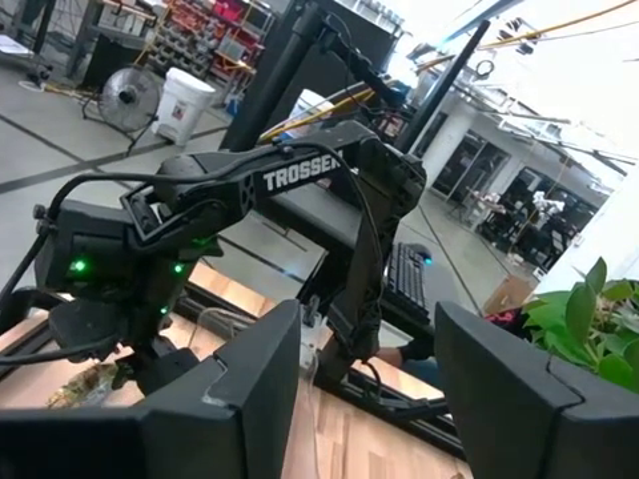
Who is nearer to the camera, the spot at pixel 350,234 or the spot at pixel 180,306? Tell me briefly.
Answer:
It's the spot at pixel 180,306.
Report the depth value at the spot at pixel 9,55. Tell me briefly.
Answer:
Looks like 344 cm.
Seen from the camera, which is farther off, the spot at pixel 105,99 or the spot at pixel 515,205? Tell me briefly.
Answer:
Farther: the spot at pixel 515,205
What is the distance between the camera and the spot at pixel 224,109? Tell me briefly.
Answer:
Depth: 490 cm.
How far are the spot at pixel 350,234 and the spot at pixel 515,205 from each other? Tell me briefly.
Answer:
About 462 cm apart.
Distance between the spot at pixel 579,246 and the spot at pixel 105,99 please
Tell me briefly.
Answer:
Close to 418 cm.
